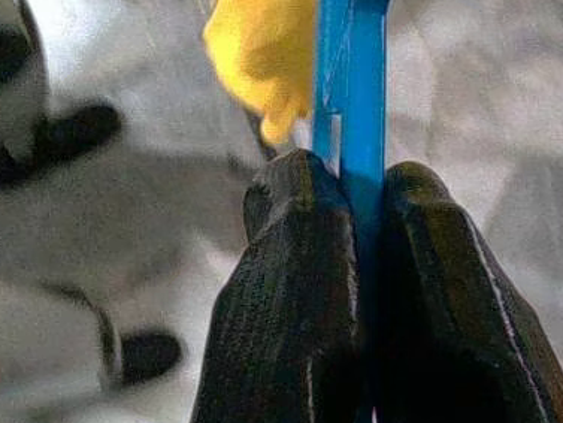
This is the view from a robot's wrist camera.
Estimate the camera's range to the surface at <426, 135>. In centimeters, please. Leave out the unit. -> 83.3
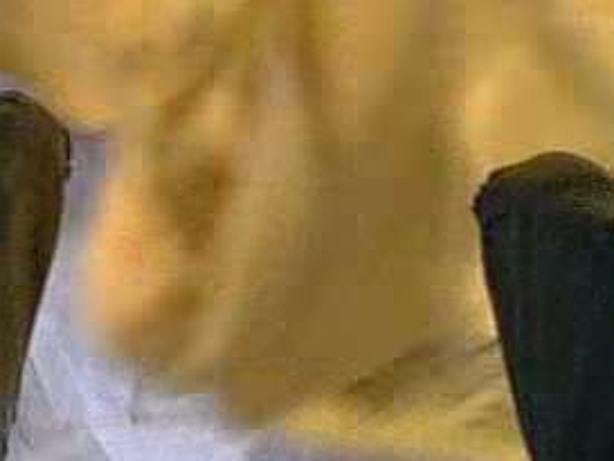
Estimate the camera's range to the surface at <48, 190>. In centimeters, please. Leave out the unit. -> 8.9
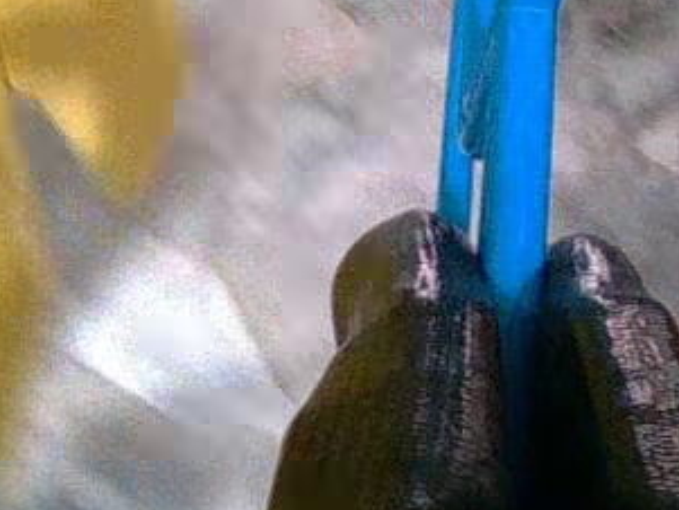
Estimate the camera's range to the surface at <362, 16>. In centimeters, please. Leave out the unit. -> 101.9
